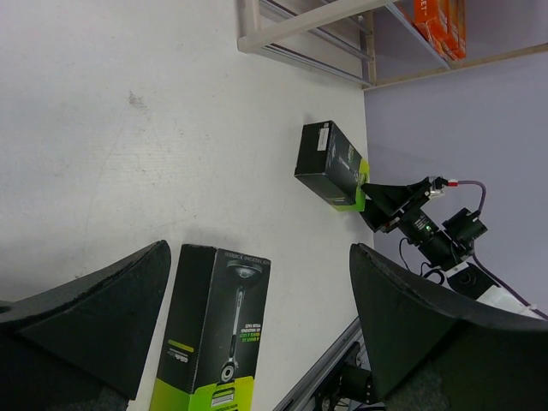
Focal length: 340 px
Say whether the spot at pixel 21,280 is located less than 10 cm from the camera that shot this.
no
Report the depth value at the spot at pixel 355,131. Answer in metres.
0.758 m
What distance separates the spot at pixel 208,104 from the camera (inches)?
15.6 in
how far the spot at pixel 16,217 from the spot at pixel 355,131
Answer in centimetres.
66.2 cm
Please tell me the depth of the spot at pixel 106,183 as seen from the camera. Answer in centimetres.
29.9 cm
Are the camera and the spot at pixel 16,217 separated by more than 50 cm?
no
